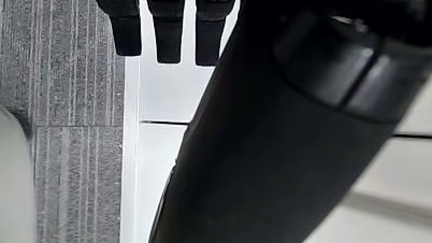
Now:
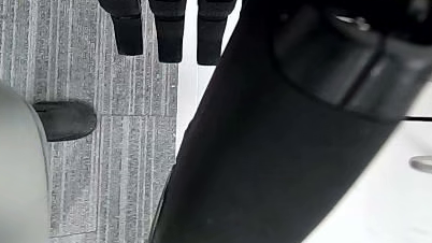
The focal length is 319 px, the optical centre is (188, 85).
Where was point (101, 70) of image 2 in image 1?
[36, 78]
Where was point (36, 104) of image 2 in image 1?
out of view
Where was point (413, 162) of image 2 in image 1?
hidden
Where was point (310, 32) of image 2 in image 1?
on the gripper
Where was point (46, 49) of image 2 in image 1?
out of view
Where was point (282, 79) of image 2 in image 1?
on the gripper
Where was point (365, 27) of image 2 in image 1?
on the gripper
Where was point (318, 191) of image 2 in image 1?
on the gripper
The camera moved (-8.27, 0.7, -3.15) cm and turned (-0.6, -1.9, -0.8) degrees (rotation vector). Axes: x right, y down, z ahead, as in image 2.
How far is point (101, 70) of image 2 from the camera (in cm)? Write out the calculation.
Match in image 1: (36, 78)
Lens distortion: small
Corrected for the turn = (36, 78) rotated by (0.6, 1.9, 0.8) degrees = (49, 73)
Disparity in x = 49 - 101 = -52 px
Pixels from centre = 49 - 188 = -139 px
Depth = (focal length × move right - pixels from centre × move ahead) / disparity = (319 × (-8.27) - (-139) × (-3.15)) / (-52) = (-2638.13 - 437.85) / (-52) = -3075.98 / (-52) = 59.2 cm
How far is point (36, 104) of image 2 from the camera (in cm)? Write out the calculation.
Match in image 1: out of view, so can't triangulate
Estimated depth ≈ 53.8 cm
